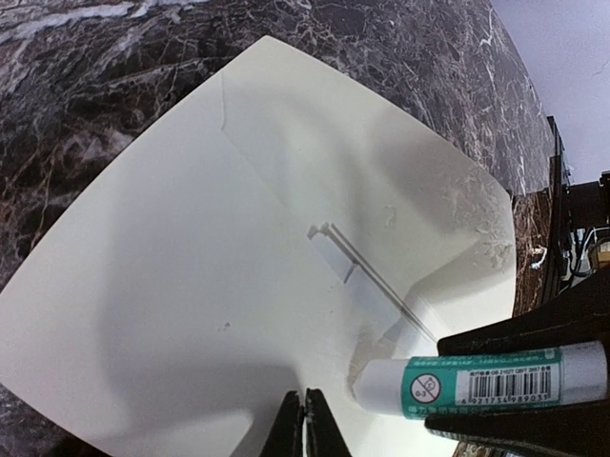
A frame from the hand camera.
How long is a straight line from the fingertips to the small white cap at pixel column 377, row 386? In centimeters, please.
2.5 cm.
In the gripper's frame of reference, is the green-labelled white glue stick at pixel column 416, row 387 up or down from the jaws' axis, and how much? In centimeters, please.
Up 0.6 cm.
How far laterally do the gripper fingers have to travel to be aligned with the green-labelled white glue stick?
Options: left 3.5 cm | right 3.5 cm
right 3.5 cm
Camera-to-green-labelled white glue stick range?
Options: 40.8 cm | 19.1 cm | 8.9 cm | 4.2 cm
8.9 cm
